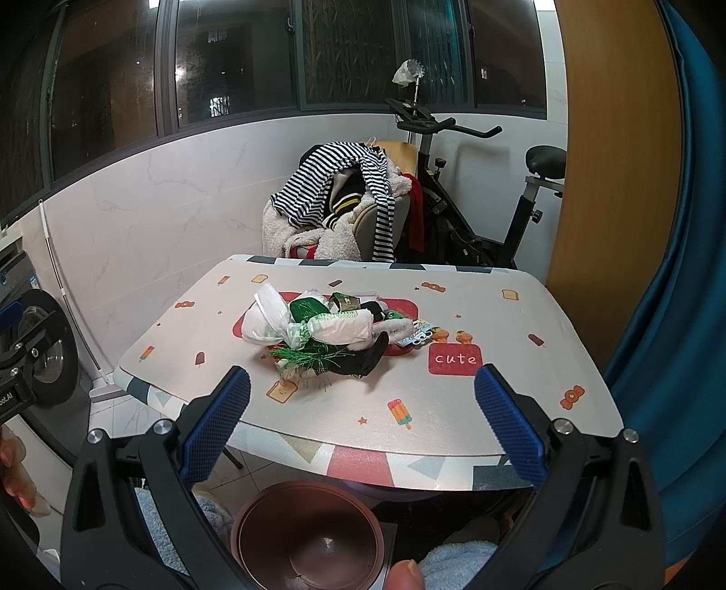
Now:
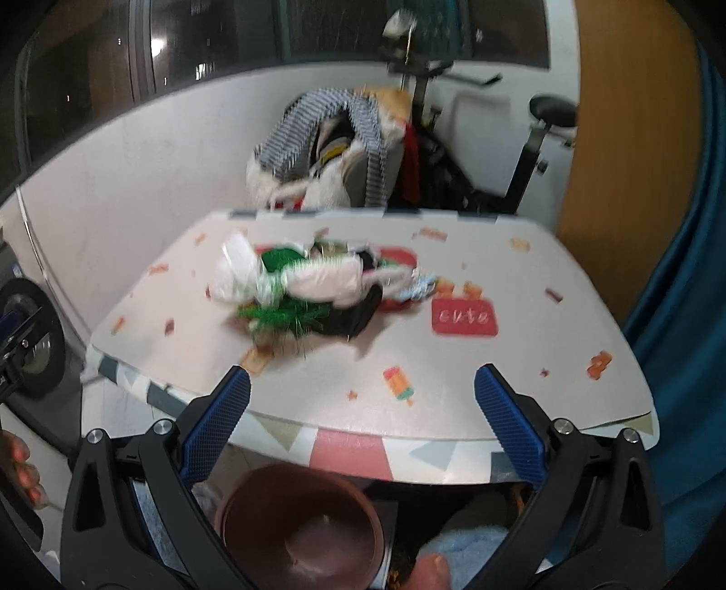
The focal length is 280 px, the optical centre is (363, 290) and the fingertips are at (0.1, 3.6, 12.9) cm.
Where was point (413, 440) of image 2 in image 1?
[410, 455]
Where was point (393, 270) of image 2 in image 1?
[397, 321]
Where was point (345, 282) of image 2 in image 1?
[359, 331]
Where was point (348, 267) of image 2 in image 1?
[361, 319]
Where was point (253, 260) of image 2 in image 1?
[283, 309]
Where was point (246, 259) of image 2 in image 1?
[276, 308]
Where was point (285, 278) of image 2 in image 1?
[311, 326]
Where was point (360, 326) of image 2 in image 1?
[370, 366]
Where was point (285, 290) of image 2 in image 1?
[311, 336]
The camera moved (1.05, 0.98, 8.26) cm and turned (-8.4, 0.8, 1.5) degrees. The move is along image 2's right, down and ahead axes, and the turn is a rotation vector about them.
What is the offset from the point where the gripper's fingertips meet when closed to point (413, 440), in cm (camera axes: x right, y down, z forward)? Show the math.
In image 1: (410, 455)
Lens distortion: too large to triangulate
Depth ~ 24.8 cm
Right of the camera ~ 4.9 cm
Down from the camera ~ 14.9 cm
Offset = (right, down, depth) - fingertips = (4.9, 14.9, 24.8) - (0.1, 3.6, 12.9) = (4.8, 11.3, 11.9) cm
Between the fingers? no
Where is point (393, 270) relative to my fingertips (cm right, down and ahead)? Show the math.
In image 1: (397, 321)
Lens distortion: small
Without the rotation = (397, 321) rotated by (8.4, -0.8, -1.5) degrees = (393, 279)
Disparity in y = 279 - 270 = 9 px, too small to triangulate
Depth ~ 36.8 cm
Right of the camera = (x - centre x) * depth / focal length = (393 - 363) * 36.8 / 280 = 3.9 cm
Down from the camera = (y - centre y) * depth / focal length = (270 - 290) * 36.8 / 280 = -2.6 cm
Offset = (right, down, depth) - fingertips = (3.9, -2.6, 36.8) - (0.1, 3.6, 12.9) = (3.8, -6.2, 23.9) cm
Between the fingers? no
